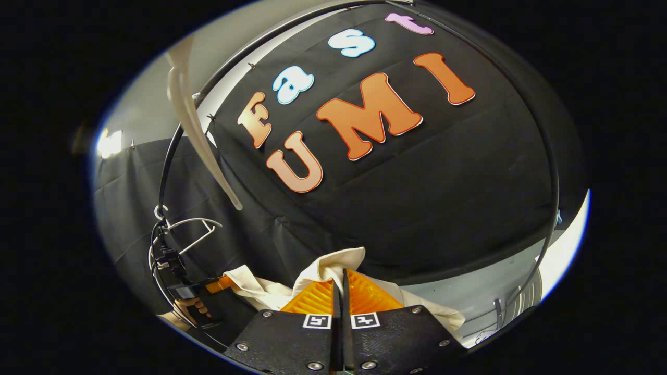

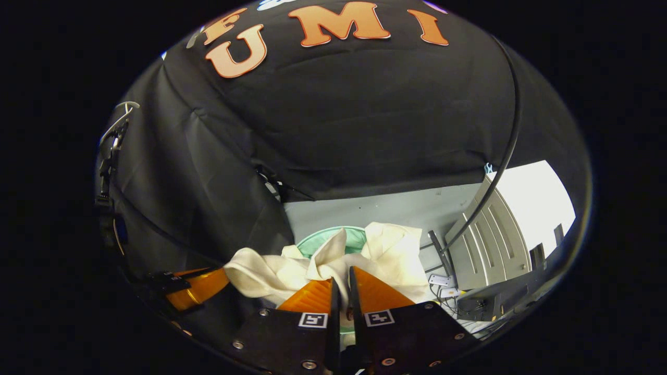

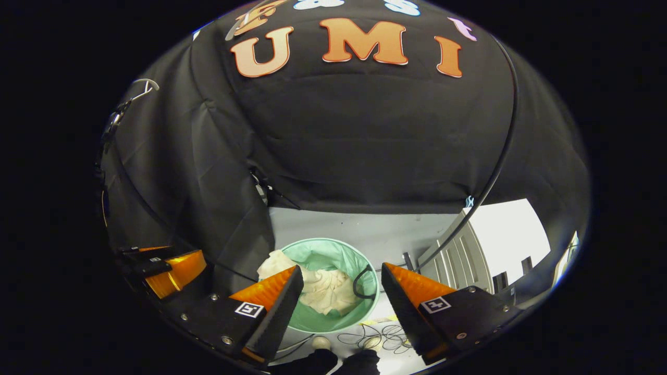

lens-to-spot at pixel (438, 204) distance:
119.3 centimeters.
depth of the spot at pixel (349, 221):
130.7 centimeters.
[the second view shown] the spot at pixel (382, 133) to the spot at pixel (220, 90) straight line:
93.7 centimeters.
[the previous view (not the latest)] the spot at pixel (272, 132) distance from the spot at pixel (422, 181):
107.0 centimeters.
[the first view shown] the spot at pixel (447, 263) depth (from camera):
84.4 centimeters.
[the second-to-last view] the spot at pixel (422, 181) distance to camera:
110.2 centimeters.
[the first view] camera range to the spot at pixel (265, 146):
91.4 centimeters.
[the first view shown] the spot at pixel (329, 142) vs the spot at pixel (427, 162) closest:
The spot at pixel (427, 162).
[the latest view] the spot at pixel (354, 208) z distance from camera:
131.2 centimeters.
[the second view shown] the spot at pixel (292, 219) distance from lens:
133.2 centimeters.
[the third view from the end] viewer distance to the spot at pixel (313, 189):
93.5 centimeters.
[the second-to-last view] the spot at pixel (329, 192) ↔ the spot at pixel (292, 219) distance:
40.2 centimeters.
